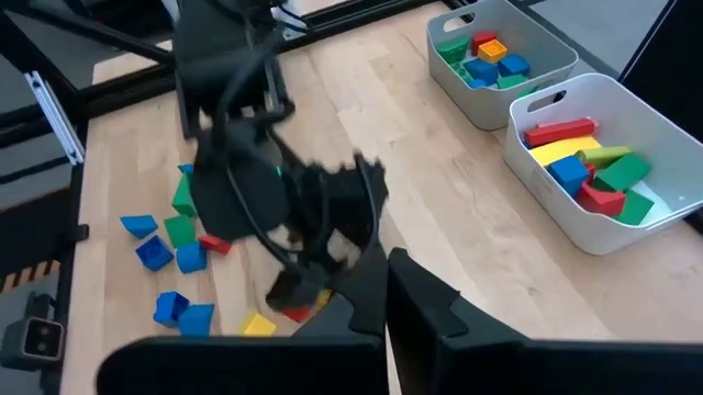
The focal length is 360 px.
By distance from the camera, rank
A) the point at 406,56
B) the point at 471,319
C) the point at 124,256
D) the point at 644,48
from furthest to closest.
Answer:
the point at 644,48 → the point at 406,56 → the point at 124,256 → the point at 471,319

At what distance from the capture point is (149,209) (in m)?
0.521

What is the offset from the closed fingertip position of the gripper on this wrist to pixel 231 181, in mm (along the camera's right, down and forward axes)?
(-88, -30, 115)

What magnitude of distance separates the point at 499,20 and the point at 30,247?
2.057 m

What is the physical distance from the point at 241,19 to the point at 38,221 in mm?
2023

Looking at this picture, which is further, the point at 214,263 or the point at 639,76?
the point at 639,76

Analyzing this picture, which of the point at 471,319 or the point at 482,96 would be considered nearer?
the point at 471,319

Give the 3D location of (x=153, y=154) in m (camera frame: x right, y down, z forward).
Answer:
(-0.332, -0.076, 0.586)

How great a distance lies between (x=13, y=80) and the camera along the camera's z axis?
2.425m

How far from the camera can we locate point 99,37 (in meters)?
0.572

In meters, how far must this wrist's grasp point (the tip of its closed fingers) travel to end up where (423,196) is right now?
0.371

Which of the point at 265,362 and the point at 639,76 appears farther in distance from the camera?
the point at 639,76

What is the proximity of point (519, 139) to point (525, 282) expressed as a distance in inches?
6.56

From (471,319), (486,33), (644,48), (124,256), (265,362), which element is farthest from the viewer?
(644,48)

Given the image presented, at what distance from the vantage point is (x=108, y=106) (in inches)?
26.02

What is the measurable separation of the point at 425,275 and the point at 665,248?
45.0 cm

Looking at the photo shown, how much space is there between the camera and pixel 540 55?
51.9cm

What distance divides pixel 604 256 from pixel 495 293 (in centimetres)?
13.1

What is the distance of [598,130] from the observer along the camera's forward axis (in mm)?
459

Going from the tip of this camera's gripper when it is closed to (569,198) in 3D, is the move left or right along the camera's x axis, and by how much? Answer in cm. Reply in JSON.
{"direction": "right", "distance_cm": 21.7}

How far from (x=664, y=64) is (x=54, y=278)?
184.1cm

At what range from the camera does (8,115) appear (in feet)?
2.176

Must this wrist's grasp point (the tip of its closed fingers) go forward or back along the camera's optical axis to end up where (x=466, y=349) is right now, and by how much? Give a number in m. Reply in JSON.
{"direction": "back", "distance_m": 0.059}

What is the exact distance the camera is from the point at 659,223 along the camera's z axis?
1.109 feet

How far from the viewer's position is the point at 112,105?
26.03 inches

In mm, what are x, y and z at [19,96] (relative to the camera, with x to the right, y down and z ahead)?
(-2188, -682, 2310)

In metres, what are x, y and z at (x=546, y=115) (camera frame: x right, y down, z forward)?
(0.252, -0.111, 0.463)
